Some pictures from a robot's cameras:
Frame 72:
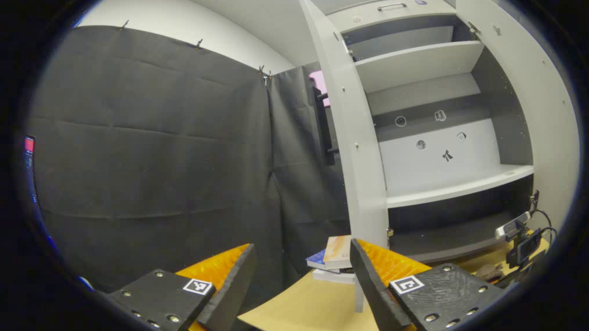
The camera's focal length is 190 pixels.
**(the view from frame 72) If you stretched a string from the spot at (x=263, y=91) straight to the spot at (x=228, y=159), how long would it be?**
0.739 metres or so.

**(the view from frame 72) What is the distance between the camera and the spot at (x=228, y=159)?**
Its depth is about 1.015 metres.

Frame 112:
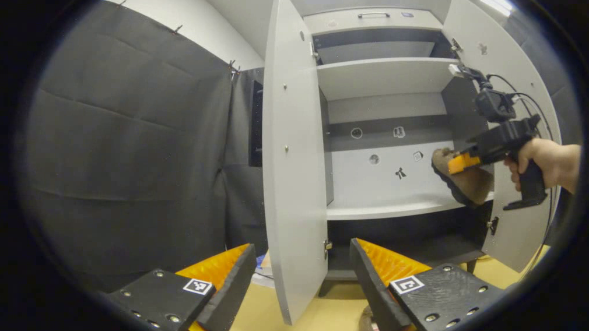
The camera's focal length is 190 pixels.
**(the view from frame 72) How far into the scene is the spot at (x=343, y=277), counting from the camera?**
Looks like 0.591 metres.

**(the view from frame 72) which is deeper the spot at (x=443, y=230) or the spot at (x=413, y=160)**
Probably the spot at (x=413, y=160).

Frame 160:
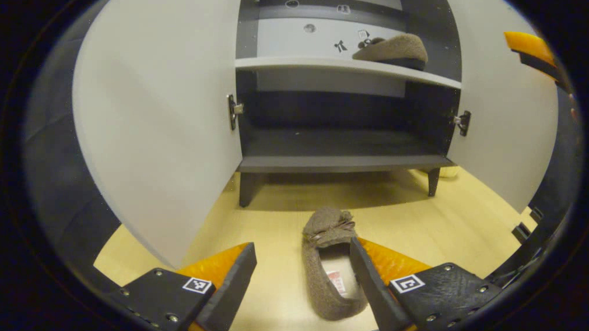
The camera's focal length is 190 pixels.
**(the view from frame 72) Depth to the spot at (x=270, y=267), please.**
Roughly 1.022 metres from the viewpoint.

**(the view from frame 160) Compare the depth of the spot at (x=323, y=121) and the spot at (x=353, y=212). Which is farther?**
The spot at (x=323, y=121), it's more distant.

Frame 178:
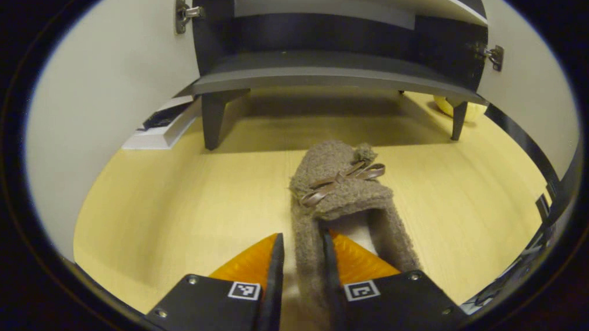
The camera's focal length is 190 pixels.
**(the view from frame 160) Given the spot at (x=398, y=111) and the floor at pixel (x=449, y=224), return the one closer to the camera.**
The floor at pixel (x=449, y=224) sits closer.

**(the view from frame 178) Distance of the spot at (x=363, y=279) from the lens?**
About 0.075 metres from the camera.

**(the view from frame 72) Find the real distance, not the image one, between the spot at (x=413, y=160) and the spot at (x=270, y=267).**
About 1.054 metres apart.

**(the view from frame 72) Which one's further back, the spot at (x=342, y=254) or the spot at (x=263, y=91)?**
The spot at (x=263, y=91) is farther.

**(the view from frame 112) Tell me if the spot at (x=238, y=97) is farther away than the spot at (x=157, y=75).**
Yep.

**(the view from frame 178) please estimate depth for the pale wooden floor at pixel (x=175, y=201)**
Approximately 0.203 metres.

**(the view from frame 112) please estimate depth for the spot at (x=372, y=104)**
Around 0.647 metres.

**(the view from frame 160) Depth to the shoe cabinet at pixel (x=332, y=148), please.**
The shoe cabinet at pixel (x=332, y=148) sits about 0.379 metres away.

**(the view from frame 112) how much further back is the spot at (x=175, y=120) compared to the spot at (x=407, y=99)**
Roughly 0.278 metres.

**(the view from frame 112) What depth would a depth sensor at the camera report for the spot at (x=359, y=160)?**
Close to 0.661 metres.

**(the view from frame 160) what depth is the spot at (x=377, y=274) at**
Approximately 0.088 metres.

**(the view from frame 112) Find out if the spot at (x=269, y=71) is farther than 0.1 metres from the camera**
Yep.

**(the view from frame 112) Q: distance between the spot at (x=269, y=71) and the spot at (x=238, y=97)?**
They're about 1.174 metres apart.

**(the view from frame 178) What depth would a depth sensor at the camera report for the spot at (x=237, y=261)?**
Looks like 0.099 metres.

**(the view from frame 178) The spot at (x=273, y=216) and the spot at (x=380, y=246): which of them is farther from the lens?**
The spot at (x=273, y=216), it's more distant.

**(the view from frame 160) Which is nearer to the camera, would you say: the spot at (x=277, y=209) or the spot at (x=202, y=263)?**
Closer: the spot at (x=202, y=263)

